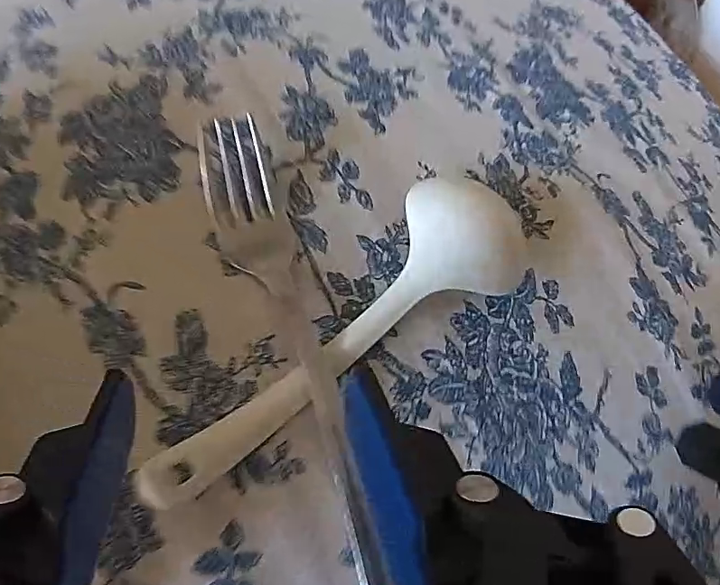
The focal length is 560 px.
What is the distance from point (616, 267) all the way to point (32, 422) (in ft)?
0.791

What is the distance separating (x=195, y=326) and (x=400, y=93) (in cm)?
15.1

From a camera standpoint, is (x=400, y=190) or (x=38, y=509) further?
(x=400, y=190)

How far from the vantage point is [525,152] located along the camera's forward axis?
0.256 meters

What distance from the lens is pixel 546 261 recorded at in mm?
226

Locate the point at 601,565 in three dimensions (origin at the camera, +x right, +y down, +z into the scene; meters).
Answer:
(0.038, 0.041, 0.071)

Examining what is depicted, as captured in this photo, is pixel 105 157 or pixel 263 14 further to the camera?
pixel 263 14

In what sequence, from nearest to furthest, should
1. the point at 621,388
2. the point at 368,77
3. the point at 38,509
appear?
the point at 38,509
the point at 621,388
the point at 368,77

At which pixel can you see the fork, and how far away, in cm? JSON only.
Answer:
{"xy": [262, 253], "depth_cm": 19.0}

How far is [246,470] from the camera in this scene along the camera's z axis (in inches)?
6.14

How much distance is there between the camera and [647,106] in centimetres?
31.9

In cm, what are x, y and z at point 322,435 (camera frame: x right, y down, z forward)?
(-1.1, 4.4, 16.8)

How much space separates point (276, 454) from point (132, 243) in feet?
0.284

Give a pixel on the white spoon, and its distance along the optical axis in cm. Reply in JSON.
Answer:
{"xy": [425, 253], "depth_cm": 18.7}

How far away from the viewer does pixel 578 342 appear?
0.212 meters

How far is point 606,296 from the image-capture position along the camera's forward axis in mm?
228

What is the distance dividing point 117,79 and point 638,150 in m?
0.281

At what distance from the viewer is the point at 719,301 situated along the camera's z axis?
9.93 inches

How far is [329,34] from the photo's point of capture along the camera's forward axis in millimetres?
261
